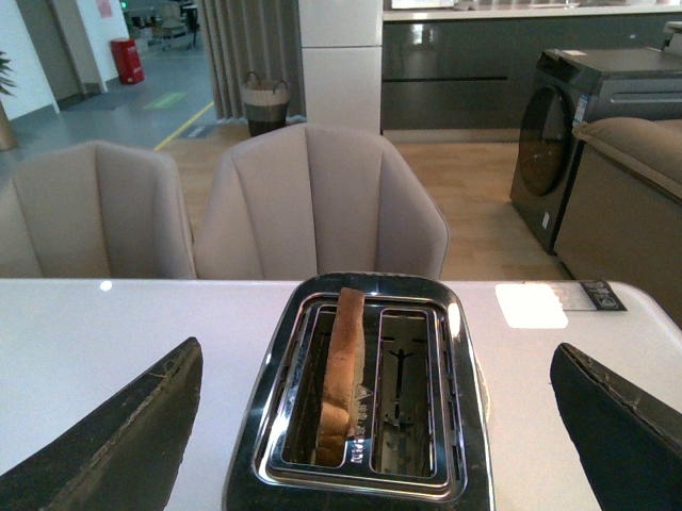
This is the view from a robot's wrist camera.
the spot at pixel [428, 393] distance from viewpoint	28.5cm
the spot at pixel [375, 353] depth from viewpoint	30.5cm
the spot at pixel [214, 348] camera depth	58.6cm
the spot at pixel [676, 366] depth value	54.5cm
